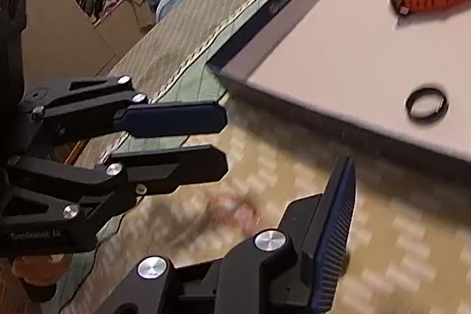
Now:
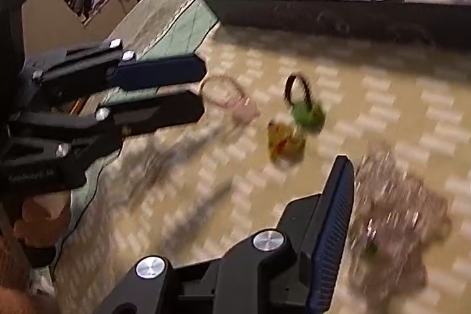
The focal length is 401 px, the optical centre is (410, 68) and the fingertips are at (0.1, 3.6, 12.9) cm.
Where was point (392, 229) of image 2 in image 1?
out of view
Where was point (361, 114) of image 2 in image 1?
[391, 264]
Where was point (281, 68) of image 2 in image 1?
[297, 179]
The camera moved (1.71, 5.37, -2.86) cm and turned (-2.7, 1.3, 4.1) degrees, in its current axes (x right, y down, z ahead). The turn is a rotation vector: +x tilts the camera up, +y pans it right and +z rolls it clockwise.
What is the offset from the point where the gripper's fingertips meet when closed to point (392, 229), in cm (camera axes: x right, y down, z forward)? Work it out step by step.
Match in image 1: out of view, so can't triangulate
Depth ≈ 14.0 cm
Right of the camera ≈ -0.7 cm
Down from the camera ≈ 6.0 cm
Offset = (right, down, depth) − fingertips = (-0.7, 6.0, 14.0) − (0.1, 3.6, 12.9) = (-0.8, 2.4, 1.1) cm
Between the fingers? no
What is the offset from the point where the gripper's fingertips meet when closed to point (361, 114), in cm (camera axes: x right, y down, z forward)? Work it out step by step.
Match in image 1: (391, 264)
Lens distortion: too large to triangulate
Depth ≈ 18.5 cm
Right of the camera = (x − centre x) × depth / focal length = (361 − 410) × 18.5 / 401 = -2.3 cm
Down from the camera = (y − centre y) × depth / focal length = (114 − 68) × 18.5 / 401 = 2.1 cm
Offset = (right, down, depth) − fingertips = (-2.3, 2.1, 18.5) − (0.1, 3.6, 12.9) = (-2.4, -1.5, 5.6) cm
Between the fingers? no
